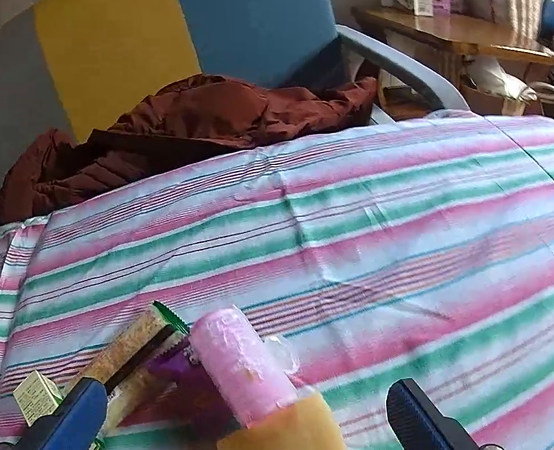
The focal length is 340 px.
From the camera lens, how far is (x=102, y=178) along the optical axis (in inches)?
18.04

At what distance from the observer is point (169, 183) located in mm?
374

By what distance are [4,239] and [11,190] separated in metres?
0.152

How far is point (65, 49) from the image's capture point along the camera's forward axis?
671 millimetres

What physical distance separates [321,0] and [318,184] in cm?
70.4

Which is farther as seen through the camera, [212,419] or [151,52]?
[151,52]

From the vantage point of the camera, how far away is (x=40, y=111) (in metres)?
0.734

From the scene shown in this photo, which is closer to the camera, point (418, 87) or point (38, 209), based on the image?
point (38, 209)

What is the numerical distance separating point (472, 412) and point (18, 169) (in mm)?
702

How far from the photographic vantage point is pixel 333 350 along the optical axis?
0.215 meters

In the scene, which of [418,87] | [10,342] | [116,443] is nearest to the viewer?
[116,443]

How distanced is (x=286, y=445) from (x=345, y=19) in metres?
1.273

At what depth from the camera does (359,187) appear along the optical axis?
0.327m

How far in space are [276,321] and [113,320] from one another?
137 millimetres

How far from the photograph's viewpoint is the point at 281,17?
0.756 metres

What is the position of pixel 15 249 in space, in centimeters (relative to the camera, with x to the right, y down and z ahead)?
(-33.9, 1.7, 34.5)

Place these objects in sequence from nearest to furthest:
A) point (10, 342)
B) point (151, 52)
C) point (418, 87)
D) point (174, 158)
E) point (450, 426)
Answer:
point (450, 426), point (10, 342), point (174, 158), point (418, 87), point (151, 52)

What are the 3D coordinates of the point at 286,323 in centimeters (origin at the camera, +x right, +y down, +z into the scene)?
(0.7, 7.0, 23.4)

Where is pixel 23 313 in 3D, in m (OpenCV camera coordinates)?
(-0.260, 0.081, 0.266)

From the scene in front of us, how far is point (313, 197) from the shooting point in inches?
12.79

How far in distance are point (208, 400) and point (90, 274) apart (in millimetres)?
189

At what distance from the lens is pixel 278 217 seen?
1.023 ft
